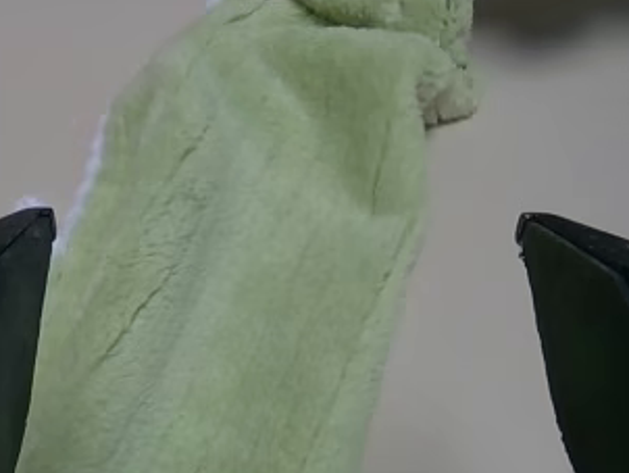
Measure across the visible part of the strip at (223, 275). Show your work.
Real span ≈ 10.9 cm
Edge pixels: (68, 224), (392, 332)
Span in pixels = √((392 - 68)² + (332 - 224)²) = 342 px
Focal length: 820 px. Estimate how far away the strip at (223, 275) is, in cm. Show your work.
Distance = focal length × real span / span in pixels = 820 × 10.9 / 342 = 26.1 cm
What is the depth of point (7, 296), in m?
0.098
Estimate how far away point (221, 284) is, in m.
0.237
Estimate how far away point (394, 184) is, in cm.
26.4
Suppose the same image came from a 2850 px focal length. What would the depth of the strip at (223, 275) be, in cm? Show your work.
Distance = focal length × real span / span in pixels = 2850 × 10.9 / 342 = 90.8 cm
